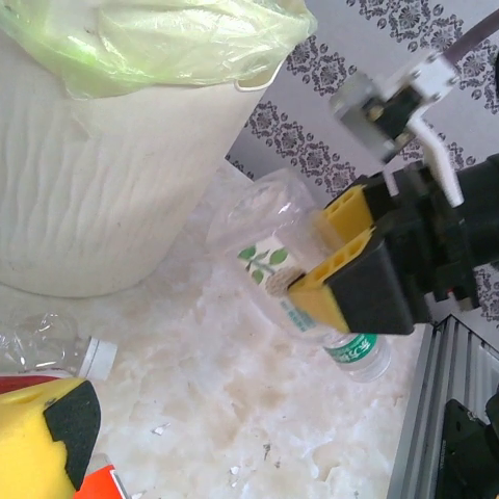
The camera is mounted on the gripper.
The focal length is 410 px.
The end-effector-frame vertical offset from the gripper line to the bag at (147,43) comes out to 78 mm up.
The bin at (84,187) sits 256 mm from the gripper's fingertips.
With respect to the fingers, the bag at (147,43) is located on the left.
